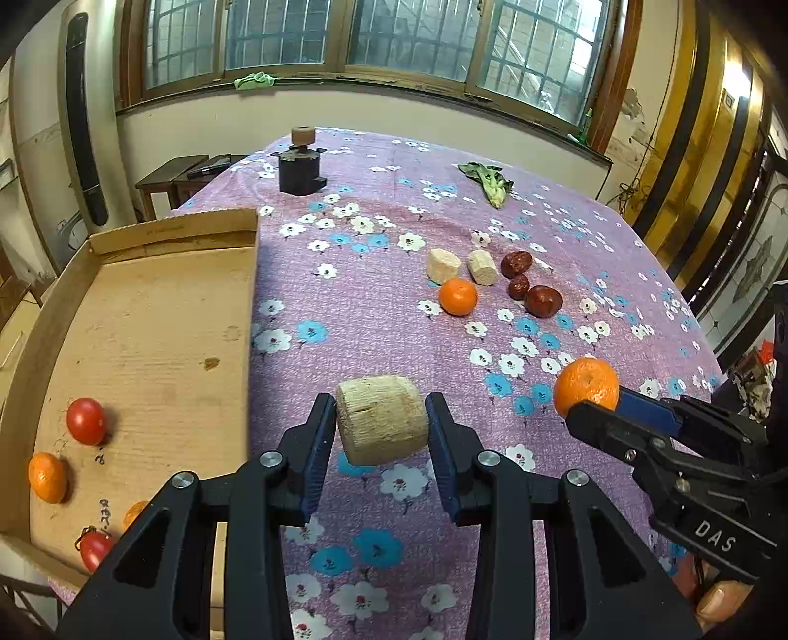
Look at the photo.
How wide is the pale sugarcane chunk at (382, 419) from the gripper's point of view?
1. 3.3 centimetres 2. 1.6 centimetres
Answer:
1. 3.3 centimetres
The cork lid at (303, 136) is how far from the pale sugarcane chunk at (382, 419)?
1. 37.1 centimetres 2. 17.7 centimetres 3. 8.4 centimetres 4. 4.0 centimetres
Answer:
1. 37.1 centimetres
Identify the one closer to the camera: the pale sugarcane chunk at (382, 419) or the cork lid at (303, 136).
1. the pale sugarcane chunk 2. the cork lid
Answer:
1. the pale sugarcane chunk
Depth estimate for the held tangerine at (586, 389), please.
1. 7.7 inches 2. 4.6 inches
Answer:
2. 4.6 inches
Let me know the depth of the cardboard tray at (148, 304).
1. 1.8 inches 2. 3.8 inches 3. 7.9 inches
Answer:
3. 7.9 inches
